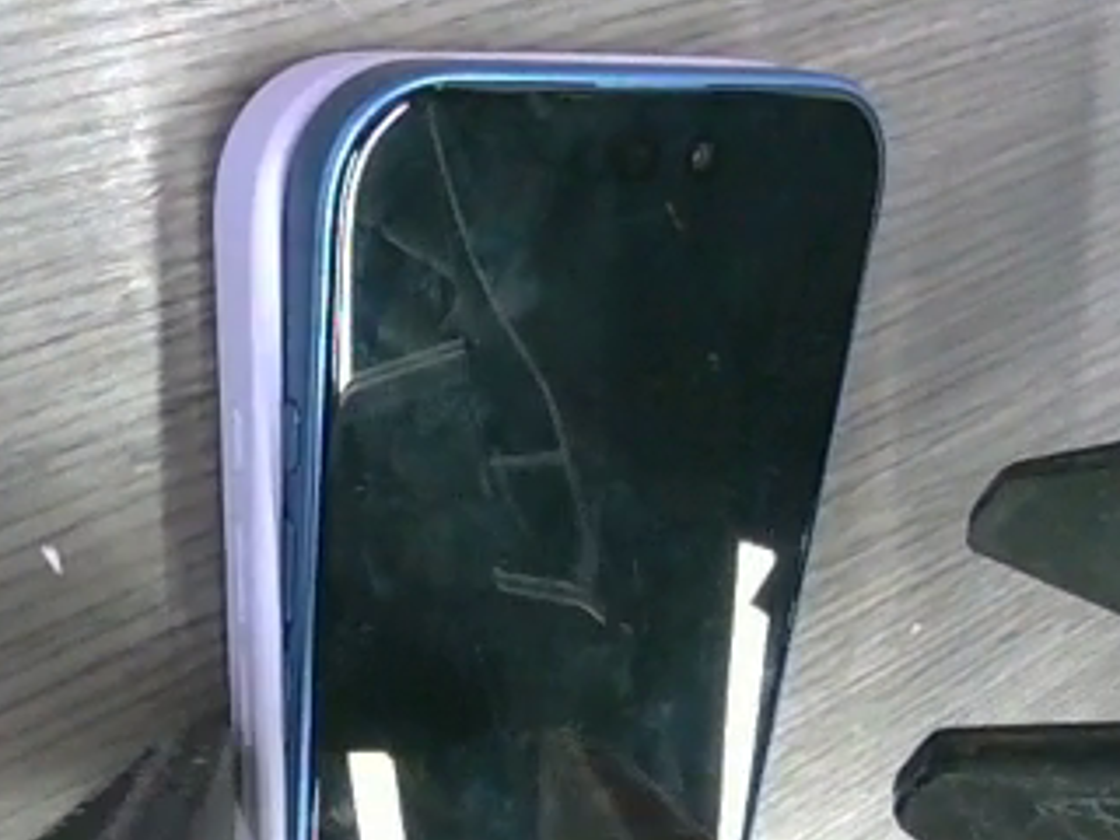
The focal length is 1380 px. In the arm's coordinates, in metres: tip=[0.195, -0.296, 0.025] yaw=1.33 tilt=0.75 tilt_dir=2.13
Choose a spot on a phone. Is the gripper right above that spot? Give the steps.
Phone: at (537, 299)
Where the gripper would land: (382, 753)
Gap right in the picture: about 0.014 m
Gap up in the picture: about 0.049 m
Picture right, in the arm's axes = (cos(yaw), sin(yaw)) = (cos(1.33), sin(1.33)) = (0.238, 0.971)
Picture up, in the arm's axes = (-sin(yaw), cos(yaw)) = (-0.971, 0.238)
Move = gap right * picture right + gap up * picture up = 0.014 * (0.238, 0.971) + 0.049 * (-0.971, 0.238) = (-0.044, 0.025) m
New position = tip + move = (0.195, -0.296) + (-0.044, 0.025) = (0.151, -0.271) m
Length of the move = sqrt((-0.044)^2 + 0.025^2) = 0.051 m
Lined up (within 0.02 m)? 0.051 >= 0.02, so no
